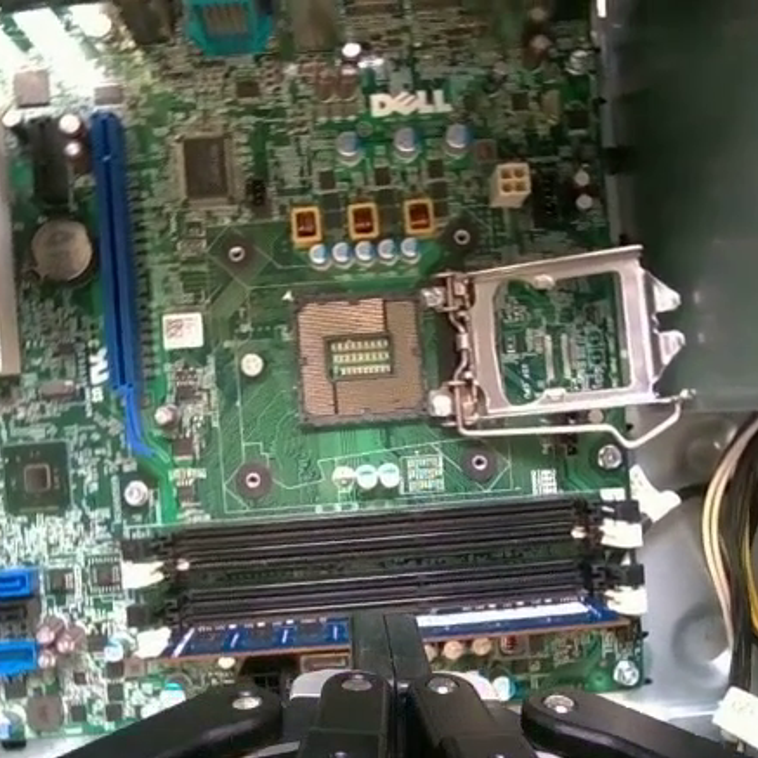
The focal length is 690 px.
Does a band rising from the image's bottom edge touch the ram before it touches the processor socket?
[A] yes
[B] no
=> A
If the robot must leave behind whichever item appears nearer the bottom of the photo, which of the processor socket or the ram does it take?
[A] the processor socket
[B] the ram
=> A
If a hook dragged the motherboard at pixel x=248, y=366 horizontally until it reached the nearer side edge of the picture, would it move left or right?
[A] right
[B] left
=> B
